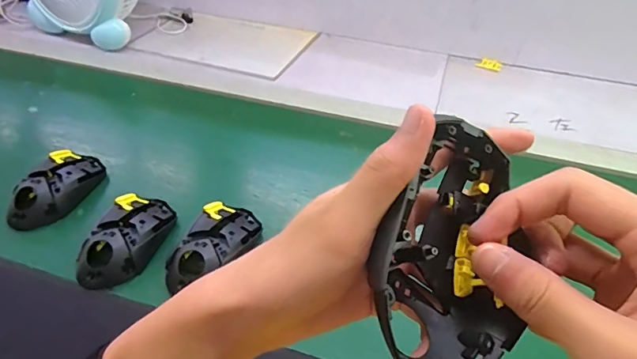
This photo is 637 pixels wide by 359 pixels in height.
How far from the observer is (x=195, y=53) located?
0.838 meters

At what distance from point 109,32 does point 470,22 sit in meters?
0.652

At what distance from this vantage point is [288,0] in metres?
0.938

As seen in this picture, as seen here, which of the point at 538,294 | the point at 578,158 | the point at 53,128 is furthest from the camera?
the point at 53,128

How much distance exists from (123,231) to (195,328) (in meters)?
0.279

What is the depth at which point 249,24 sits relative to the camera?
942 mm

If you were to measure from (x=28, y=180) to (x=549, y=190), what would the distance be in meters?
0.521

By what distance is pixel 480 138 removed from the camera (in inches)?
8.24

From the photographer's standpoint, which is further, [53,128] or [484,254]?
[53,128]

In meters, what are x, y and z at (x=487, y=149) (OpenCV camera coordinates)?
(0.079, -0.014, 0.209)

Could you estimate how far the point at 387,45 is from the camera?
2.935ft

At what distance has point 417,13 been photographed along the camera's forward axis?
842 millimetres

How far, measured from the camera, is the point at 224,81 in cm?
73.9

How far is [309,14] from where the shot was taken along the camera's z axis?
94.3 cm

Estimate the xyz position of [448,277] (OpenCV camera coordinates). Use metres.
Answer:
(0.062, 0.046, 0.214)

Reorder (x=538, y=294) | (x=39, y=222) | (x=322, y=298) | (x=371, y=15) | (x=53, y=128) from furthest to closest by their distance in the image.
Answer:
(x=371, y=15) > (x=53, y=128) > (x=39, y=222) > (x=322, y=298) > (x=538, y=294)

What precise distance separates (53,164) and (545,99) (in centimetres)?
71.6

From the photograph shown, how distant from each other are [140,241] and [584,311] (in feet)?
1.309

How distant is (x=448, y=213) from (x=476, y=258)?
3.9 centimetres

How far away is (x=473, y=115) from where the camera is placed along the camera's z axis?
0.692 metres

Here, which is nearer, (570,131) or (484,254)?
(484,254)

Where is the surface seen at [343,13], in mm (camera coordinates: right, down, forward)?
(51, -336, 912)

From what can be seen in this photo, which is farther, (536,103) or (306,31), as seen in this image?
(306,31)
